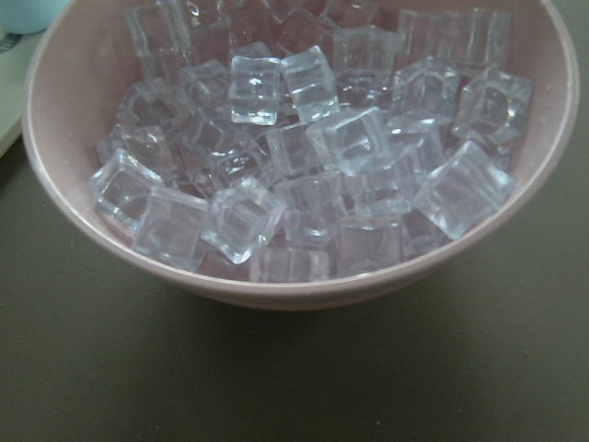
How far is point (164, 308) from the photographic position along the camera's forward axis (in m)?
0.217

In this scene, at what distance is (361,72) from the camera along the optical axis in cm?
21.1

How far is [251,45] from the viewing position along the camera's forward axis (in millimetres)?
222

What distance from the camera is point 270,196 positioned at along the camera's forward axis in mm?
167

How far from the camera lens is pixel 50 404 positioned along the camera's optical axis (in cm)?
19.8

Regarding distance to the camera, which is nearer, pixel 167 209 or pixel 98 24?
pixel 167 209

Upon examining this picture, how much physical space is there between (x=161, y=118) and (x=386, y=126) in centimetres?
10.3

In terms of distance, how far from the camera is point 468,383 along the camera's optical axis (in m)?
0.192

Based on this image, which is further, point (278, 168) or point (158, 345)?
point (158, 345)

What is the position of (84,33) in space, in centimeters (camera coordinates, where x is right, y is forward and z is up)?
(-9.2, 18.6, 8.3)

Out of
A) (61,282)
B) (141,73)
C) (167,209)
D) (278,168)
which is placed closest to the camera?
(167,209)

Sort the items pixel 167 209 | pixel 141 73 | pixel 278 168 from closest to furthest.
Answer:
pixel 167 209
pixel 278 168
pixel 141 73

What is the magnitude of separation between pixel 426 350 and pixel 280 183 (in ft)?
0.341

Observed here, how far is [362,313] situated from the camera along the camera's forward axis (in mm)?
209

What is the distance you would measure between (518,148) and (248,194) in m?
0.103

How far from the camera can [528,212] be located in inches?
9.02

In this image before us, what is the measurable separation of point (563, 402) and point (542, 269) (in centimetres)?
6.3

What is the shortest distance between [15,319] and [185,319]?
90 mm

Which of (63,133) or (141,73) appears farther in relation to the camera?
(141,73)

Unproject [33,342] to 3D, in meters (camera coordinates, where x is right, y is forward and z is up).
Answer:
(-0.130, 0.213, -0.059)

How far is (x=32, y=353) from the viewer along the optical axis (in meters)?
0.210

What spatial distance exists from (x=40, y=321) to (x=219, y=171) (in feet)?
0.401

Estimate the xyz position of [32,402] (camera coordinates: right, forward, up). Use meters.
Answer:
(-0.123, 0.199, -0.084)
